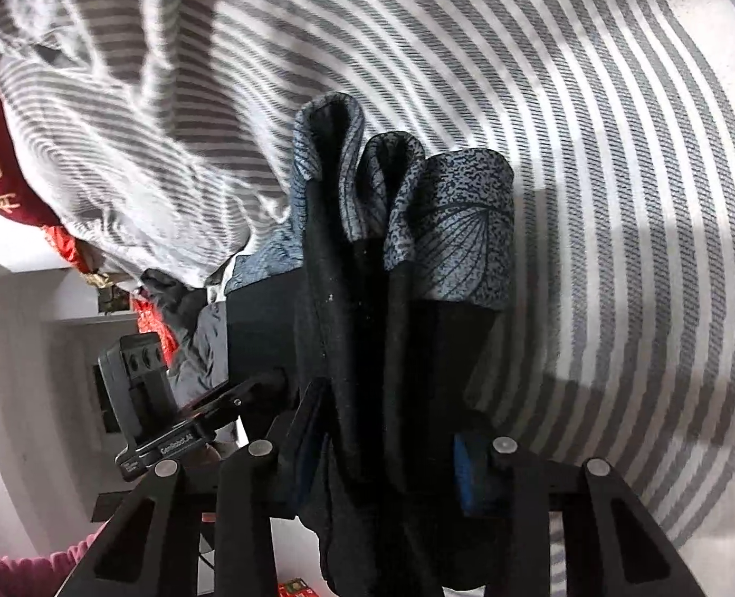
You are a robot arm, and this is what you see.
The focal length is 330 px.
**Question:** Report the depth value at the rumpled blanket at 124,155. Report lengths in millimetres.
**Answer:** 302

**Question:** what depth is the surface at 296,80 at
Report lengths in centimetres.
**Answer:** 17.0

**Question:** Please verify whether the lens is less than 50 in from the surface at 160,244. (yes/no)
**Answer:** Yes.

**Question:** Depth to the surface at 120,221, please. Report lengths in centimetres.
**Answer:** 53.1

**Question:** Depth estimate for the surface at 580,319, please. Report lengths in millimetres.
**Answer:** 122

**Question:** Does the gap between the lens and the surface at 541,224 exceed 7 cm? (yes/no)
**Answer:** Yes.

